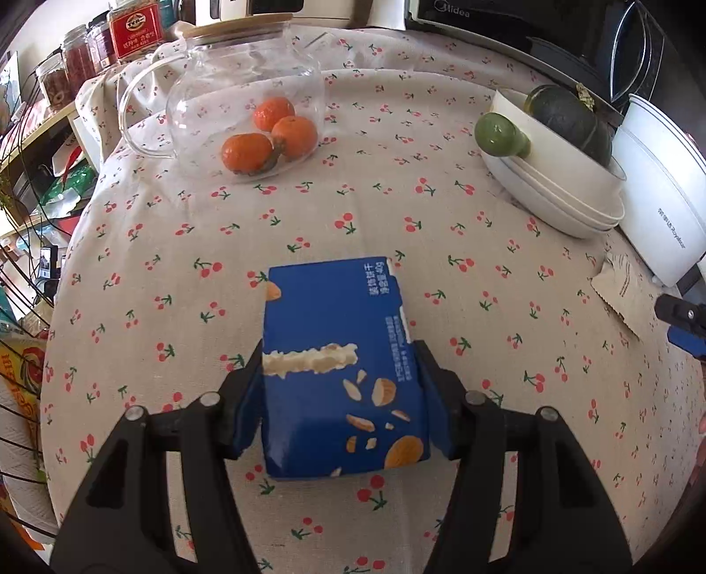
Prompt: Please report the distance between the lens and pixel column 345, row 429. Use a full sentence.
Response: Along the camera's viewing axis, pixel column 345, row 429 is 79 mm out.

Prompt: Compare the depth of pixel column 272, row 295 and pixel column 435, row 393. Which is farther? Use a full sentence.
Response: Comparing pixel column 272, row 295 with pixel column 435, row 393, the object at greater depth is pixel column 272, row 295.

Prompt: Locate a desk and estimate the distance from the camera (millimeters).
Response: column 441, row 212, 179 mm

